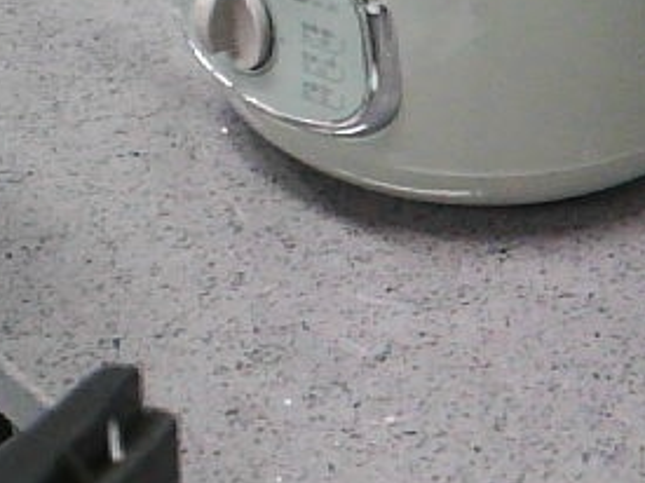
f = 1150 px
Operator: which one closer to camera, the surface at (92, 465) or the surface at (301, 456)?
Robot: The surface at (92, 465) sits closer.
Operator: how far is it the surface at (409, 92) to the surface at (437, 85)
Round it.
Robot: Approximately 0.01 m.
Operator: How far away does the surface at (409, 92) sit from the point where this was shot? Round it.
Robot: Somewhere near 0.39 m.
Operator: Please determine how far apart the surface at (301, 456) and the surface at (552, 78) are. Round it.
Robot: I'd say 0.15 m.
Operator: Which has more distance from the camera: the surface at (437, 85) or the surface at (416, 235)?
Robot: The surface at (416, 235) is the farther one.
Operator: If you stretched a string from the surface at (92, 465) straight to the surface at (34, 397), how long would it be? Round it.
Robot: Best guess: 0.32 m.
